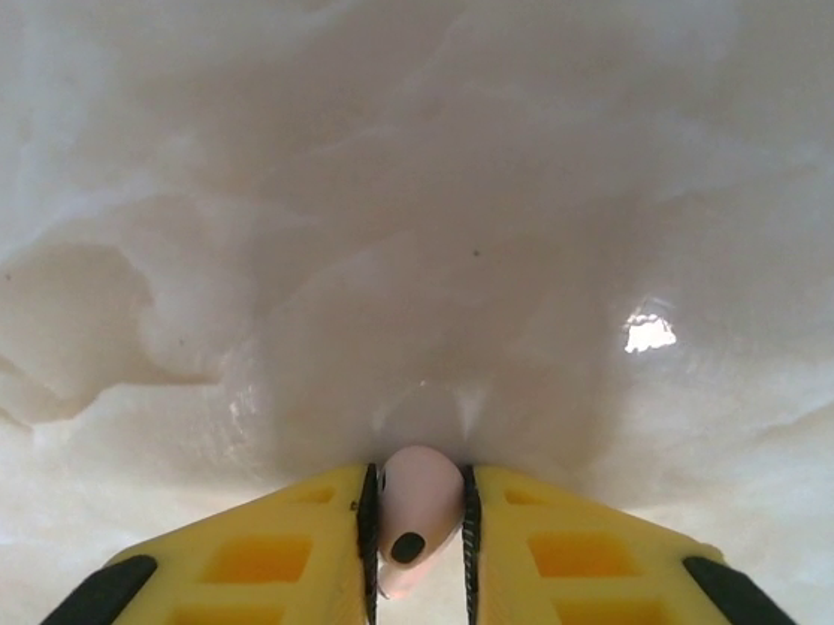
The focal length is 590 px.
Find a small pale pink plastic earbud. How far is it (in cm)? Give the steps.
Pixel: (420, 483)
Edges: (379, 522), (457, 523)
Apparent size = √((457 − 379)² + (523 − 522)²) = 78 px
Physical size ≈ 1.1 cm
Depth = focal length × physical size / apparent size = 590 × 1.1 / 78 = 8.3 cm
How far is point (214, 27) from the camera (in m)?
0.066
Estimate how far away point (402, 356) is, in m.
0.083
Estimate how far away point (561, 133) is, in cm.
6.8
